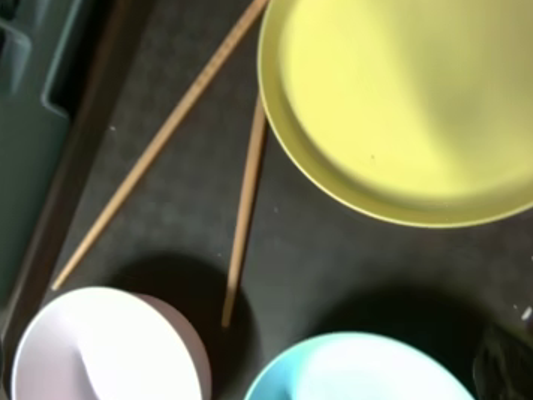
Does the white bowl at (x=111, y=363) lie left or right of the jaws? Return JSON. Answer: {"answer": "left"}
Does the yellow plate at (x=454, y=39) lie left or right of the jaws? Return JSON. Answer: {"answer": "right"}
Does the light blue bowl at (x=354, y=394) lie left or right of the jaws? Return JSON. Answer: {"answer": "right"}
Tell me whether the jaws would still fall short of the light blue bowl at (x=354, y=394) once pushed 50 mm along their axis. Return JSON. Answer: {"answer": true}
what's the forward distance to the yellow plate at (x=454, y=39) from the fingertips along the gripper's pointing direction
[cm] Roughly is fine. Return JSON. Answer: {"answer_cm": 20}
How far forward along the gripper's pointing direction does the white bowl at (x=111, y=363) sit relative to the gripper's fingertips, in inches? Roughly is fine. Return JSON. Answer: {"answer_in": 6}
